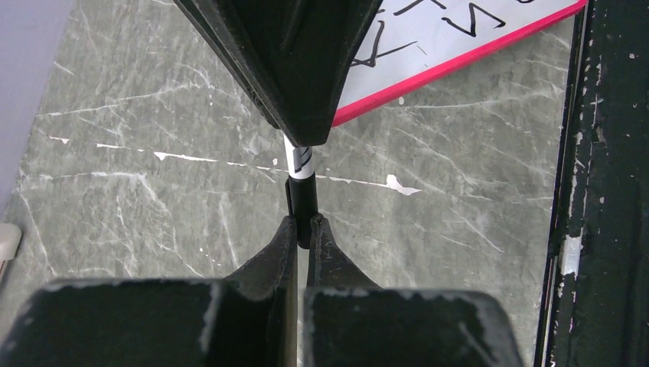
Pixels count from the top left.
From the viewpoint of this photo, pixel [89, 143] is 0.46 metres away.
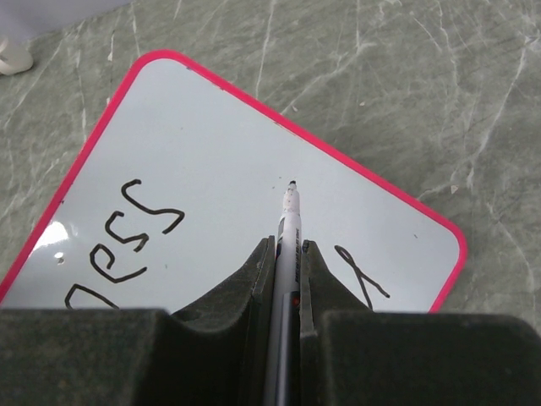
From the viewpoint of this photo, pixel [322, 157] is 0.27 metres away.
